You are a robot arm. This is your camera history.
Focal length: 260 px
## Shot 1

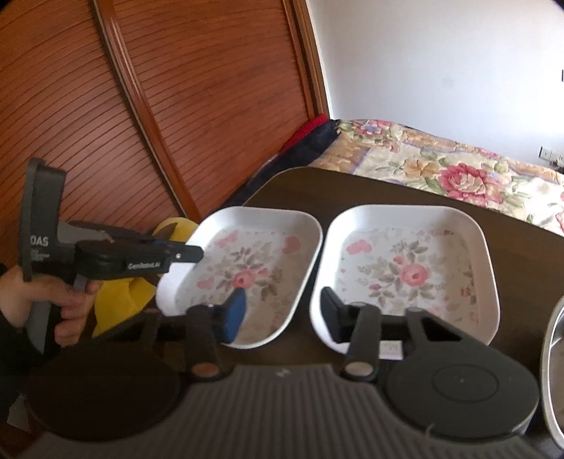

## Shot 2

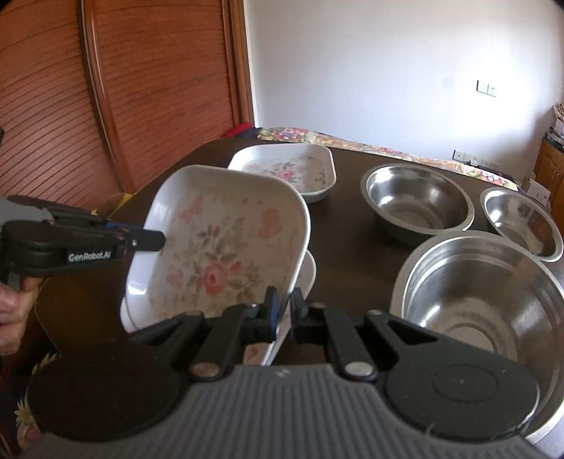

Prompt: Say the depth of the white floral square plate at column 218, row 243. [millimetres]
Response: 171

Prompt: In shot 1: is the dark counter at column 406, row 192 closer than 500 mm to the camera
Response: Yes.

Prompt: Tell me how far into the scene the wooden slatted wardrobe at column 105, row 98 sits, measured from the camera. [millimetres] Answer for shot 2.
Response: 577

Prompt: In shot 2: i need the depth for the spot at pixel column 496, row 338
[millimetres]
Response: 151

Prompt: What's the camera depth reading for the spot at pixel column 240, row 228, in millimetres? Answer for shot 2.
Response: 169

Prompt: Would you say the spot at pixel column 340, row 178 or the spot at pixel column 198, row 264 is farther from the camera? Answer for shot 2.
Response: spot at pixel column 340, row 178

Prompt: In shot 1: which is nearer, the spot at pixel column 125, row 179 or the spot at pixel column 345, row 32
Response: spot at pixel column 125, row 179

